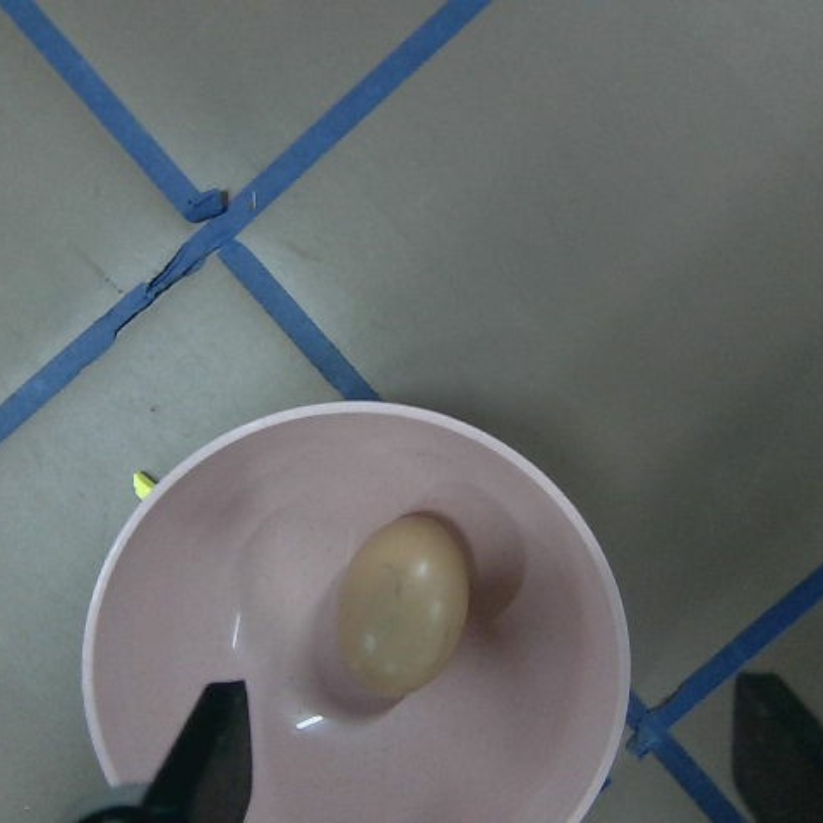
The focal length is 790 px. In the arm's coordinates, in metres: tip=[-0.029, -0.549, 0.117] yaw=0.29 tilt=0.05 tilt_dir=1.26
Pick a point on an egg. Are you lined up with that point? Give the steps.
Egg: at (407, 578)
Where the gripper would land: (456, 580)
Error right in the image ≈ -0.016 m
Error up in the image ≈ 0.002 m
Image right, in the arm's axes = (cos(yaw), sin(yaw)) = (cos(0.29), sin(0.29)) = (0.958, 0.286)
Image up, in the arm's axes = (-sin(yaw), cos(yaw)) = (-0.286, 0.958)
Move = error right × image right + error up × image up = -0.016 × (0.958, 0.286) + 0.002 × (-0.286, 0.958) = (-0.016, -0.003) m
New position = tip + move = (-0.029, -0.549) + (-0.016, -0.003) = (-0.045, -0.552) m
Length of the move = √((-0.016)² + (-0.003)²) = 0.016 m
Lined up (within 0.02 m)? 0.016 < 0.02, so yes
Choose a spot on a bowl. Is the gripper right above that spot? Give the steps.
Bowl: at (220, 575)
Where the gripper would land: (456, 580)
Error right in the image ≈ -0.078 m
Error up in the image ≈ -0.003 m
Image right, in the arm's axes = (cos(yaw), sin(yaw)) = (cos(0.29), sin(0.29)) = (0.958, 0.286)
Image up, in the arm's axes = (-sin(yaw), cos(yaw)) = (-0.286, 0.958)
Move = error right × image right + error up × image up = -0.078 × (0.958, 0.286) + (-0.003) × (-0.286, 0.958) = (-0.074, -0.025) m
New position = tip + move = (-0.029, -0.549) + (-0.074, -0.025) = (-0.103, -0.574) m
Length of the move = √((-0.074)² + (-0.025)²) = 0.078 m
Lined up (within 0.02 m)? 0.078 ≥ 0.02, so no
